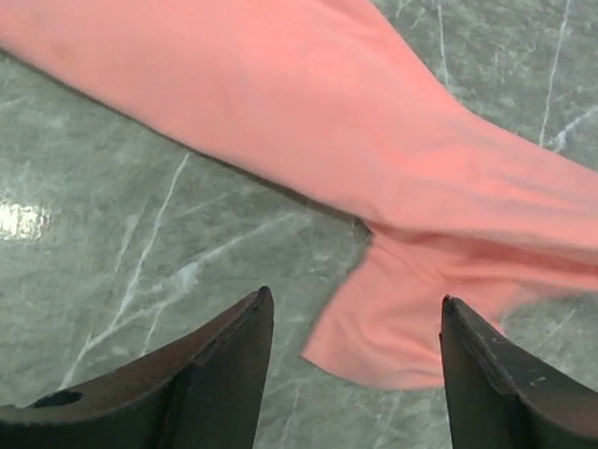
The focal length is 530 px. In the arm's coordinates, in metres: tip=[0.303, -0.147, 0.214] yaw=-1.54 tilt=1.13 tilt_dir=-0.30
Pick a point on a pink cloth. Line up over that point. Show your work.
Pink cloth: at (211, 25)
Where the gripper would land: (174, 311)
Error right in the picture ~ 0.005 m
Error up in the picture ~ 0.177 m
Picture right, in the arm's axes = (cos(yaw), sin(yaw)) = (cos(-1.54), sin(-1.54)) = (0.031, -1.000)
Picture up, in the arm's axes = (-sin(yaw), cos(yaw)) = (1.000, 0.031)
Move = error right * picture right + error up * picture up = 0.005 * (0.031, -1.000) + 0.177 * (1.000, 0.031) = (0.177, 0.000) m
New position = tip + move = (0.303, -0.147) + (0.177, 0.000) = (0.480, -0.147) m
Length of the move = sqrt(0.177**2 + 0.000**2) = 0.177 m
Lined up already (within 0.02 m)? 0.177 >= 0.02, so no
